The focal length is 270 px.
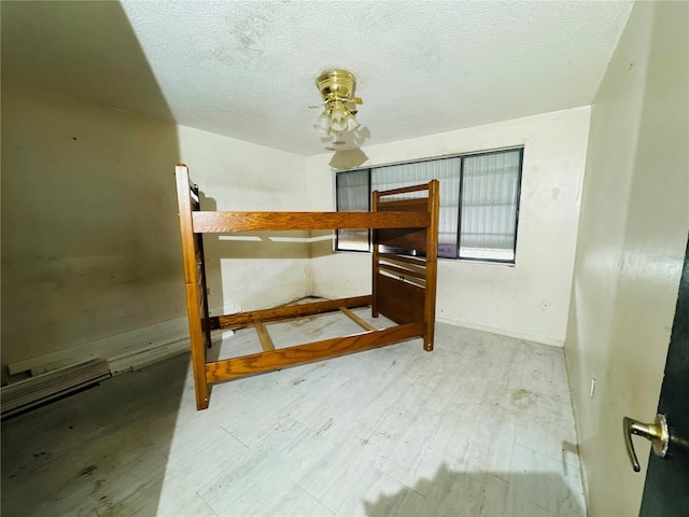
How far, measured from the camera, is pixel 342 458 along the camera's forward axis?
1.33 m

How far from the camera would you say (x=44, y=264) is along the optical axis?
1.90 metres

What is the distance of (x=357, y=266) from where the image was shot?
3764 mm

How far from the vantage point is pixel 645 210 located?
79cm

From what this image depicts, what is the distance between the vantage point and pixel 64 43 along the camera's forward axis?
1.37 m

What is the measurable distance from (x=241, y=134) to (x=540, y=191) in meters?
3.01

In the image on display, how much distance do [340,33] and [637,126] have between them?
51.0 inches

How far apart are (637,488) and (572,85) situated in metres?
2.29

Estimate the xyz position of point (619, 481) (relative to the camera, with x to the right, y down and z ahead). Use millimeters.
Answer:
(809, 657, 780)

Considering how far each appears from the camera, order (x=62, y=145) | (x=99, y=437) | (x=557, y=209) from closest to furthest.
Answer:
(x=99, y=437)
(x=62, y=145)
(x=557, y=209)

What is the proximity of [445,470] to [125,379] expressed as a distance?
7.55ft

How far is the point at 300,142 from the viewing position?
10.5ft

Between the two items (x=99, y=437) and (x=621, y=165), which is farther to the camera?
(x=99, y=437)

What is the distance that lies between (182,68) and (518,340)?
11.3 ft

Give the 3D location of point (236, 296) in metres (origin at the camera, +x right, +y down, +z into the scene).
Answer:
(-1.29, 0.46, 3.16)

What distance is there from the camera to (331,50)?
144 centimetres

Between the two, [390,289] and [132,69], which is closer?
[132,69]

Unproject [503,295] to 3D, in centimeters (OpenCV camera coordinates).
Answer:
(161, 38, 269)

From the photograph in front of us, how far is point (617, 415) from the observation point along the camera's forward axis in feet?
2.81

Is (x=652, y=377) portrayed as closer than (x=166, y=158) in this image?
Yes

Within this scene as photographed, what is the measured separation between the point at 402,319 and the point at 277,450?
1.66 metres

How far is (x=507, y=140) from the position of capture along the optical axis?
2.51m

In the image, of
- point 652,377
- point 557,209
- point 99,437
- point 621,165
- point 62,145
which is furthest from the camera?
point 557,209
